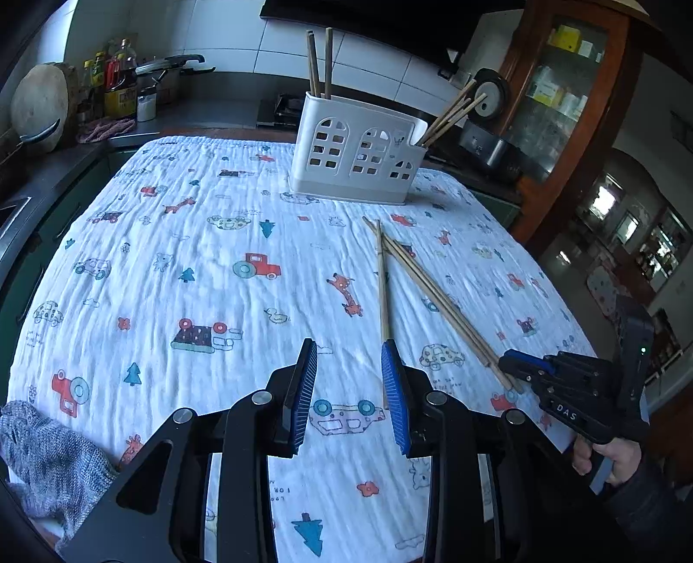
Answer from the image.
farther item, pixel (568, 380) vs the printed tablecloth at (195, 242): printed tablecloth at (195, 242)
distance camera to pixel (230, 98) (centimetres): 83
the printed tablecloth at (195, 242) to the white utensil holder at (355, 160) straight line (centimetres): 24
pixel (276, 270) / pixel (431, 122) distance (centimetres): 132
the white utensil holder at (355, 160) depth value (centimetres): 35
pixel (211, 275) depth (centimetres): 22
